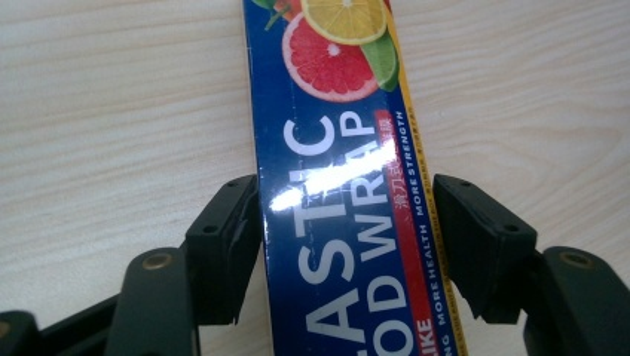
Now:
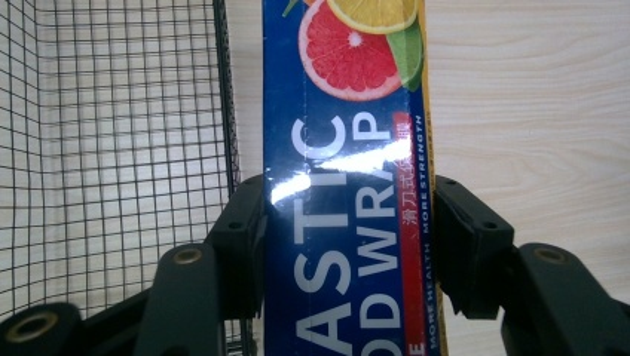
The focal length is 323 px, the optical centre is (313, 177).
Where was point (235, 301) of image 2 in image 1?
on the gripper
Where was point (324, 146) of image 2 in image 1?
moved
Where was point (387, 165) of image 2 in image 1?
moved
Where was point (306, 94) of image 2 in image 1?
moved
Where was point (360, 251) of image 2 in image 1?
moved
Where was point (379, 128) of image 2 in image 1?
moved
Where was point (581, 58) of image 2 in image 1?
out of view
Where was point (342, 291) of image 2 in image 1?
moved
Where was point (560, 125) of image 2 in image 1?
[492, 91]
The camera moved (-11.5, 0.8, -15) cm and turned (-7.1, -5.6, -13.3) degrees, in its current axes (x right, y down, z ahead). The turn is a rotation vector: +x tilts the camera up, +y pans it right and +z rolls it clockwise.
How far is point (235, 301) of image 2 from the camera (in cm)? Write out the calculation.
Match in image 1: it moves with the camera, so can't triangulate
Depth ≈ 7.2 cm
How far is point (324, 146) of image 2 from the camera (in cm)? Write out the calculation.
Match in image 1: it moved, so can't triangulate
Depth ≈ 8.1 cm
